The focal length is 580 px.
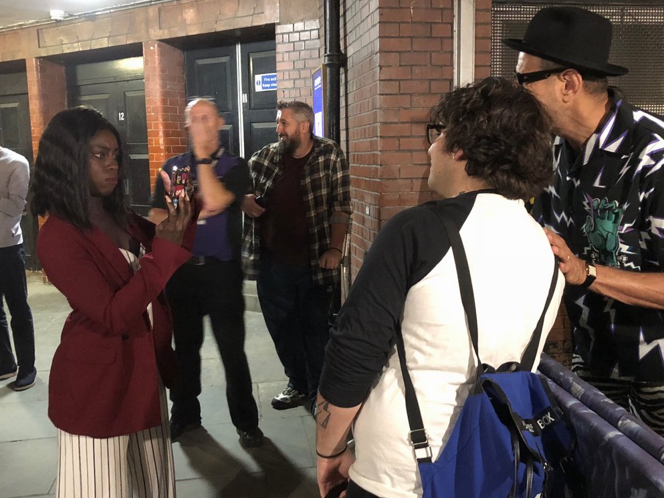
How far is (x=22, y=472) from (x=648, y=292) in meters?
3.32

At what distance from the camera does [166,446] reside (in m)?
2.15

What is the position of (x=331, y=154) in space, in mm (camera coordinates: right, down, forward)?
(-2, -640, 3964)

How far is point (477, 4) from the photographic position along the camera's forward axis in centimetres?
362

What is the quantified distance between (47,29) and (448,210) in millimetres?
8015

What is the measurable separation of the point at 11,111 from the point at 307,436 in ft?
24.8

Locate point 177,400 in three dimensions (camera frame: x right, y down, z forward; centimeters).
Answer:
(-95, 93, 364)

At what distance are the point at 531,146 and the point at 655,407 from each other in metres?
1.08

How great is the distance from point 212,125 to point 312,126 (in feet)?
3.19

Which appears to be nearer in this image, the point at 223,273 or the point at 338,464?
the point at 338,464

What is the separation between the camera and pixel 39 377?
470cm

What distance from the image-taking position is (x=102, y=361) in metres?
1.88

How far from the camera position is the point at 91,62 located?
8010 mm

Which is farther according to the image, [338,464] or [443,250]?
[338,464]

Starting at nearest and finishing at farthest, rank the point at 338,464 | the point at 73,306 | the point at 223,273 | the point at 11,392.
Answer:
the point at 338,464 < the point at 73,306 < the point at 223,273 < the point at 11,392

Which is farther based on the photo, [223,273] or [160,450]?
[223,273]

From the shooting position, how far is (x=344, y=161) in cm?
403

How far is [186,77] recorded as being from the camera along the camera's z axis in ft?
23.2

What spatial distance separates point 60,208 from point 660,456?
177 centimetres

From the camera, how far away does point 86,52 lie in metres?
7.63

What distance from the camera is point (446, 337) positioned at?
1244 mm

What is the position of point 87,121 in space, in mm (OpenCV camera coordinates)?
(-803, -418, 1963)

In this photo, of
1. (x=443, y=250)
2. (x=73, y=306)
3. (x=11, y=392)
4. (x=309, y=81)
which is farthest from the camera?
(x=309, y=81)
